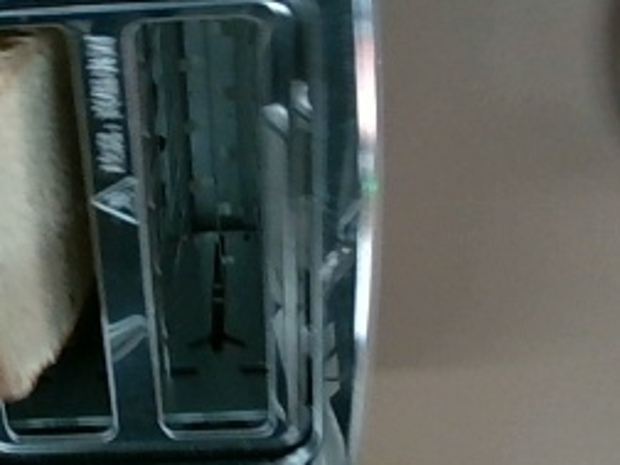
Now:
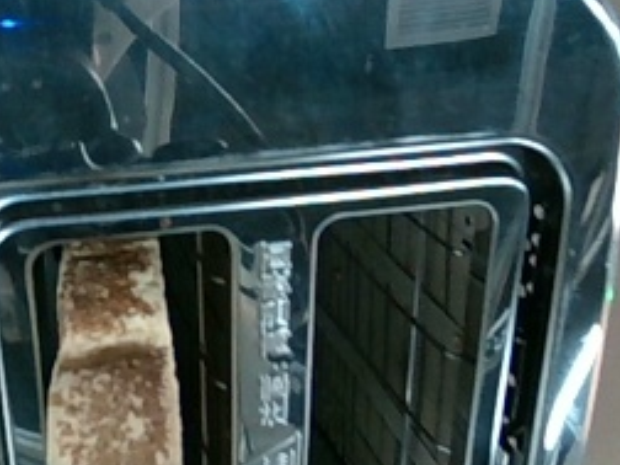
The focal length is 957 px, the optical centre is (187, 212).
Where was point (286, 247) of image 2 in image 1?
[109, 40]
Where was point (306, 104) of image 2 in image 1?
out of view
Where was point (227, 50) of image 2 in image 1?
out of view
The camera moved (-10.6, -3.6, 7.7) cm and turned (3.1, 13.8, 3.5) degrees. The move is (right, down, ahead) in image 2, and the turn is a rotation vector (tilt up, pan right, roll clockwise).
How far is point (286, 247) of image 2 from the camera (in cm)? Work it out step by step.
In image 1: (109, 40)
Lens distortion: small
Corrected for the turn = (109, 40) rotated by (-3.1, -13.8, -3.5) degrees = (-140, 98)
Shift in x = -140 - 286 = -426 px
Pixels from centre = -140 - 187 = -327 px
Depth = (focal length * move right - pixels from centre * move ahead) / shift = (957 * (-10.6) - (-327) * 7.7) / (-426) = (-10144.2 - (-2517.9)) / (-426) = -7626.3 / (-426) = 17.9 cm
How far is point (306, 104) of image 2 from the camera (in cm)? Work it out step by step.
In image 1: out of view, so can't triangulate
Estimated depth ~ 16.5 cm
